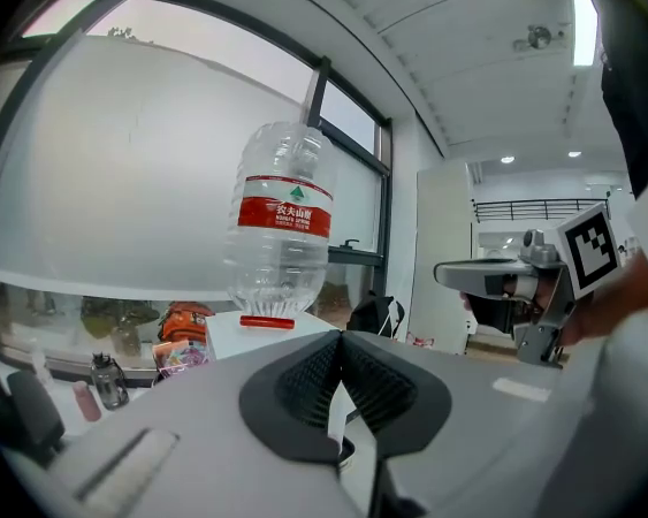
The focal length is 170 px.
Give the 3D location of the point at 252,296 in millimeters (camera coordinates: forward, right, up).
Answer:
(299, -127, -67)

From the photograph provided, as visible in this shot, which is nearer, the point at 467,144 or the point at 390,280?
the point at 390,280

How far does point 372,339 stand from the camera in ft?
0.320

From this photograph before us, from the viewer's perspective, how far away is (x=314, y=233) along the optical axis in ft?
1.085

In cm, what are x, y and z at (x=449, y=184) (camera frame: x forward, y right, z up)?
(98.8, 87.9, 52.2)

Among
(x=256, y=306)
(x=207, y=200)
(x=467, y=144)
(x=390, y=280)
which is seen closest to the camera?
(x=256, y=306)

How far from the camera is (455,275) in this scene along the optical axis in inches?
5.38

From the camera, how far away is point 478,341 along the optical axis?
4.423ft

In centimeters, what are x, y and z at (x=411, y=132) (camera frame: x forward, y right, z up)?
(120.8, 75.7, 111.5)

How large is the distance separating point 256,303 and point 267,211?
0.537ft

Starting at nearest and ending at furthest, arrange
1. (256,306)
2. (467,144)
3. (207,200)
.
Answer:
(256,306)
(207,200)
(467,144)

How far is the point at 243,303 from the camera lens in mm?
308

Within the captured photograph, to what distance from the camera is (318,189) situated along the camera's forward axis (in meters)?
0.329

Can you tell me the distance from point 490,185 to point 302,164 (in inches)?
265.57

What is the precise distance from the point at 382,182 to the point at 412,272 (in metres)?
0.784

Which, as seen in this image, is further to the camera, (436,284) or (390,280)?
(390,280)

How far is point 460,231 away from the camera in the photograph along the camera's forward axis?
3.097ft

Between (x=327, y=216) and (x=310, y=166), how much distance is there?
0.358ft

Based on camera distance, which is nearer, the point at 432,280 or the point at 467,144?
the point at 432,280

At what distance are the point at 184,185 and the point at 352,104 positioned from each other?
1.393m

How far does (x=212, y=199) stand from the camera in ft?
2.151

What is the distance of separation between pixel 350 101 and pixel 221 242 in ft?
4.752

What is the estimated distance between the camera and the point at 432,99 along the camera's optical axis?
116.1 centimetres
